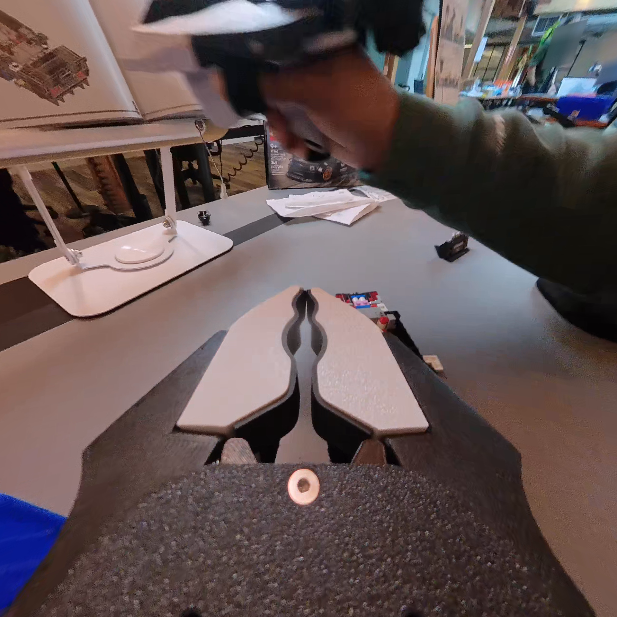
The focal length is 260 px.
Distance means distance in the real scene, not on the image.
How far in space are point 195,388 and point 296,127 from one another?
21.6cm

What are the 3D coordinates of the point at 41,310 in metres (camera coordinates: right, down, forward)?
(-0.299, 0.002, 0.289)

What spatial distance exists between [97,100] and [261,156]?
4533mm

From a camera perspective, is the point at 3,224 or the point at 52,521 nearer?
the point at 52,521

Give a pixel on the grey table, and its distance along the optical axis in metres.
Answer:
(514, 392), 0.225 metres

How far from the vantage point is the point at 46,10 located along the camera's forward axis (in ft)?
0.640

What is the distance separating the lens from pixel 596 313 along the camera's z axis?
0.918ft

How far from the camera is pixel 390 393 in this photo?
7.2 centimetres

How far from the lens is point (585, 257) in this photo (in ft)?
0.692

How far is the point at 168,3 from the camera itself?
0.172 metres

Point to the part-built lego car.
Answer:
[362, 302]

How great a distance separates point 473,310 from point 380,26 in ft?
0.902

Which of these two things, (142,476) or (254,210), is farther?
(254,210)

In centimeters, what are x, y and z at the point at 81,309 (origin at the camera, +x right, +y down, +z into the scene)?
(-25.1, 0.1, 28.6)

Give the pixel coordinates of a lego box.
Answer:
[300, 163]

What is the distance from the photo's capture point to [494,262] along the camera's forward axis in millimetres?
395

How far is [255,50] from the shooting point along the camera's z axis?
141 millimetres

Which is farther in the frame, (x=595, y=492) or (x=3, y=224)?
(x=3, y=224)

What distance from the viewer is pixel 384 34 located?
15.7 centimetres

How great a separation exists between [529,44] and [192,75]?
7.874 metres
